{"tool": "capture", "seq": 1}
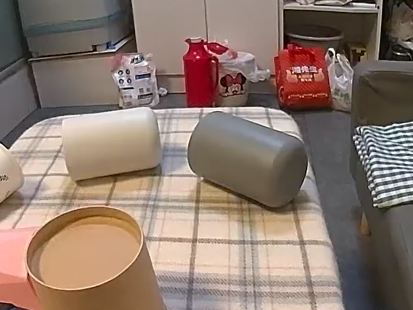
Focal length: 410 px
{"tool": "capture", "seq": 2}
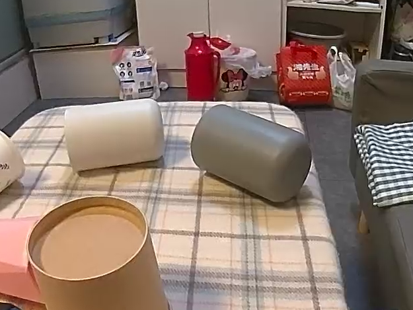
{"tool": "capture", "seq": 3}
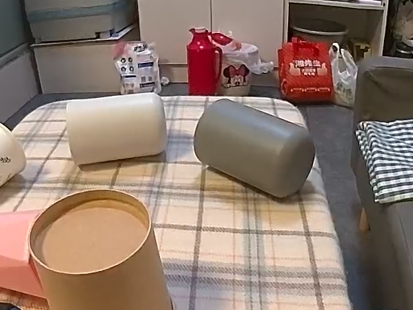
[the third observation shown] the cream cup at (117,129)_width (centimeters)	7.0
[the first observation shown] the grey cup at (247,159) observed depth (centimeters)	37.2
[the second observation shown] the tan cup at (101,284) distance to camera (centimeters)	20.7
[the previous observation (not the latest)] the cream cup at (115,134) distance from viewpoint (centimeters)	41.8
